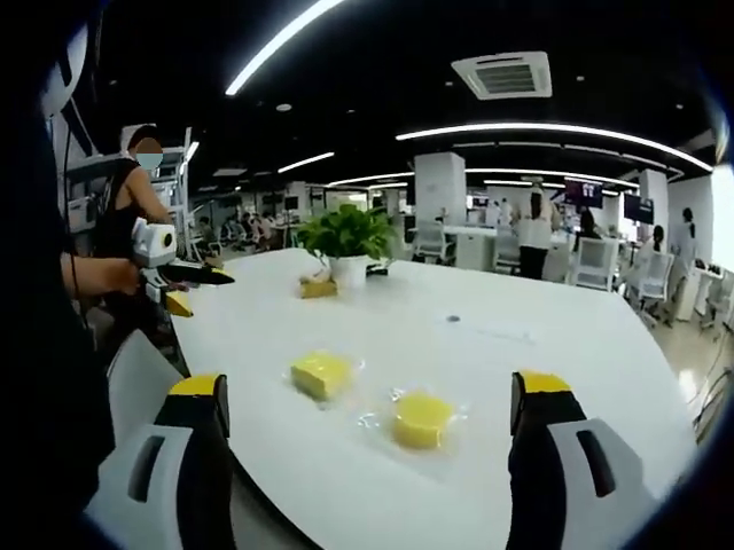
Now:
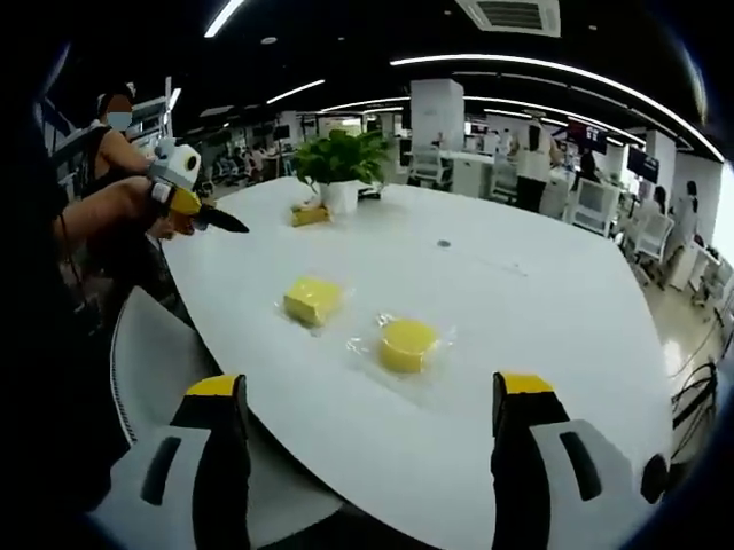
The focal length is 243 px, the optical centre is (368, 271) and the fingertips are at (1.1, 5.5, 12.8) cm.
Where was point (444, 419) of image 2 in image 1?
[462, 491]
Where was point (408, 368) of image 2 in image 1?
[424, 443]
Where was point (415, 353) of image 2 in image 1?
[431, 428]
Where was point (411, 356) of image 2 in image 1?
[427, 431]
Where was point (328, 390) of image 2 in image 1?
[338, 464]
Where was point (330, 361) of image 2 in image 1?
[340, 436]
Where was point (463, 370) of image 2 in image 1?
[480, 442]
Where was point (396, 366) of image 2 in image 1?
[411, 441]
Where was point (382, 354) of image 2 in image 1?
[396, 430]
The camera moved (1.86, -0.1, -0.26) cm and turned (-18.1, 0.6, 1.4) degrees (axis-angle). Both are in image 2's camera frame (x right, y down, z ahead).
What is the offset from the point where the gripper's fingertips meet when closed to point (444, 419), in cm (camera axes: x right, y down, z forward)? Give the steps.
Match in image 1: (462, 491)
Lens distortion: too large to triangulate
Depth by eye ≈ 25.1 cm
Right of the camera ≈ 9.4 cm
Down from the camera ≈ 18.6 cm
Offset = (right, down, depth) - fingertips = (9.4, 18.6, 25.1) - (1.1, 5.5, 12.8) = (8.3, 13.1, 12.3) cm
Between the fingers? no
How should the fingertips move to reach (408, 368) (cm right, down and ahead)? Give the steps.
Match in image 1: (424, 443)
Lens distortion: too large to triangulate
Depth by eye ≈ 31.7 cm
Right of the camera ≈ 5.6 cm
Down from the camera ≈ 13.6 cm
Offset = (right, down, depth) - fingertips = (5.6, 13.6, 31.7) - (1.1, 5.5, 12.8) = (4.5, 8.1, 18.9) cm
Between the fingers? no
